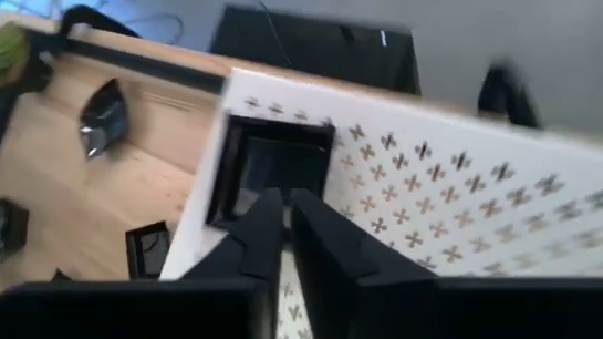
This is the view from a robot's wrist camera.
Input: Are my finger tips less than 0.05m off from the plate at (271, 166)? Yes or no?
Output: no
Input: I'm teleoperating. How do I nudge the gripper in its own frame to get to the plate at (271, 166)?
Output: 0.002m to the left, 0.026m down, 0.081m forward
